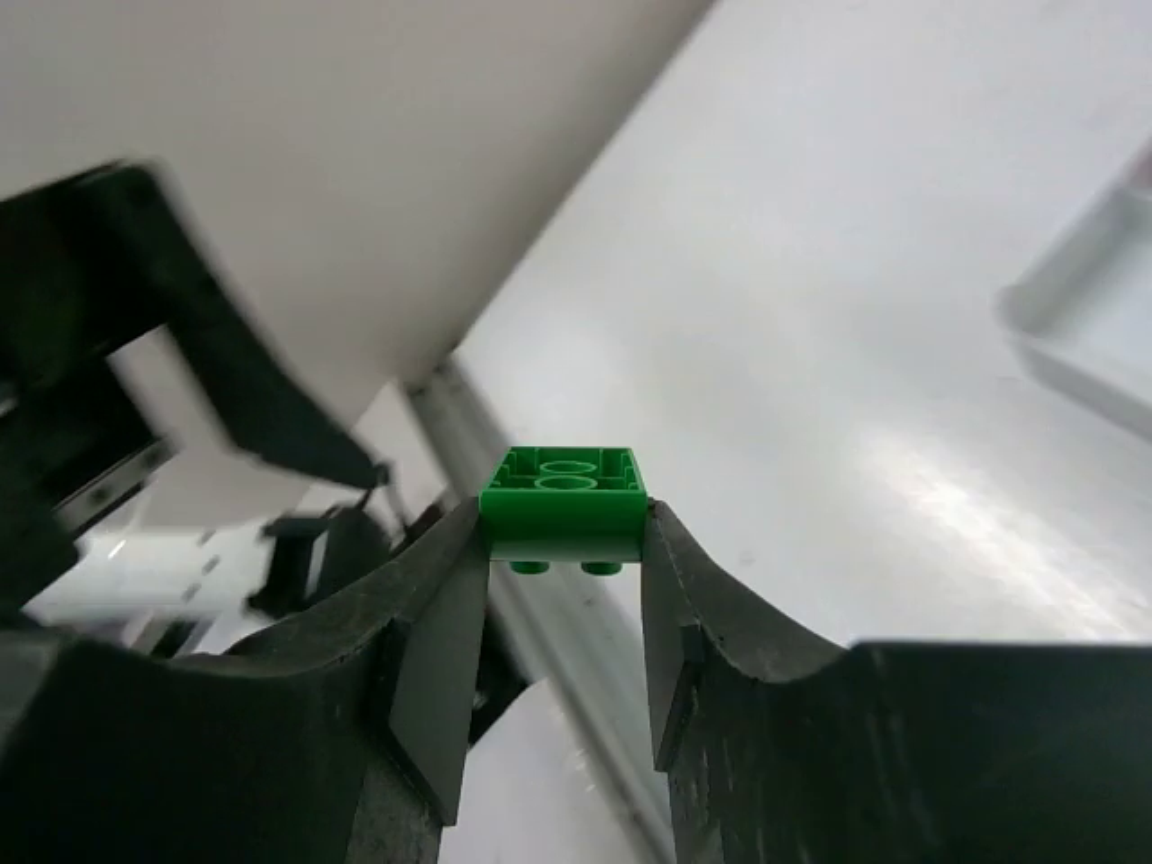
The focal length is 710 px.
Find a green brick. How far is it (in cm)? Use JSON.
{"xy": [553, 503], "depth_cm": 13.4}
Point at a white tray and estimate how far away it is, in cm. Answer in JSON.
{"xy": [1077, 315], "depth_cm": 32.7}
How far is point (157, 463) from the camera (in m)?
0.242
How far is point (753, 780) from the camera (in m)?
0.057
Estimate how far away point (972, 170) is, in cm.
39.4
